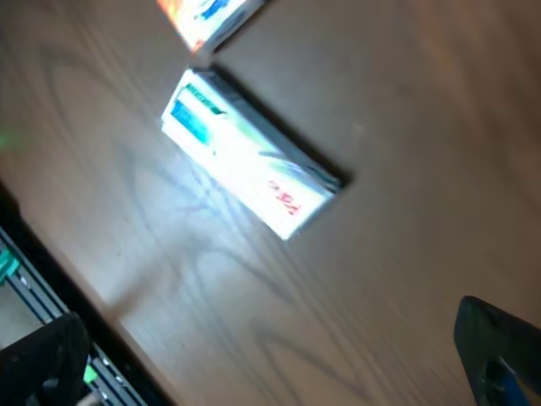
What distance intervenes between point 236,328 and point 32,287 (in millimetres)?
236

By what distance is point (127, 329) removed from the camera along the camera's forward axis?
0.379m

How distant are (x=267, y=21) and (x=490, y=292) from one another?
0.759 ft

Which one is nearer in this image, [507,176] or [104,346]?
[507,176]

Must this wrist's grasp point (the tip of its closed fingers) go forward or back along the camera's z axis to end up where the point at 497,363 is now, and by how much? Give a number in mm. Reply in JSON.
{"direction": "back", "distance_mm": 22}

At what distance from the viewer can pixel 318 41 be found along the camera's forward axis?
9.00 inches

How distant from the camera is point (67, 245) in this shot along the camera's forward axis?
36.9 cm

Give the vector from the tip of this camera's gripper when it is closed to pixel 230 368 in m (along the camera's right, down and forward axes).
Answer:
(-0.035, 0.123, 0.252)

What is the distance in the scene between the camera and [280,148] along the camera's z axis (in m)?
0.238

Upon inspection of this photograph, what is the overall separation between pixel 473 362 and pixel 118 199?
1.011 feet

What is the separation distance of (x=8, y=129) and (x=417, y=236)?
378 millimetres

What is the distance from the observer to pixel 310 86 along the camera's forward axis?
240 millimetres

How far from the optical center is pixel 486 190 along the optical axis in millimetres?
227

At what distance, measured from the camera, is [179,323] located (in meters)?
0.350

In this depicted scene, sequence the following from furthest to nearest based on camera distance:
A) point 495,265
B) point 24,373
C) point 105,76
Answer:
point 105,76
point 495,265
point 24,373

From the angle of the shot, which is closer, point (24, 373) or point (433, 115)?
point (24, 373)

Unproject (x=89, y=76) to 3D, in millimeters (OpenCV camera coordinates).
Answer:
(-148, -104, 294)

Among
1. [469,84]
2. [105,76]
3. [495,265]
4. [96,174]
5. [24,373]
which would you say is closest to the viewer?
[24,373]

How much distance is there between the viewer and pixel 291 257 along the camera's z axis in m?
0.287

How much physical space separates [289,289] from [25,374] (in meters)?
0.236

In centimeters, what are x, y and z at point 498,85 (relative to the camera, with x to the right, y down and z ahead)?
(12.8, -6.6, 20.7)

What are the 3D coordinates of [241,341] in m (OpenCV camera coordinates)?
(-0.026, 0.125, 0.332)

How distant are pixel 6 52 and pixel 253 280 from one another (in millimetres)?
296

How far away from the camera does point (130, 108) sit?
292 mm

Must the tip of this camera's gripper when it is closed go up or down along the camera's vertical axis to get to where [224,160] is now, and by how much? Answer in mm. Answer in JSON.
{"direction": "up", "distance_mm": 64}

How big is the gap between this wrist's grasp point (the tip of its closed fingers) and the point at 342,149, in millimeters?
176

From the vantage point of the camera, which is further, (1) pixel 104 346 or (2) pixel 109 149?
(1) pixel 104 346
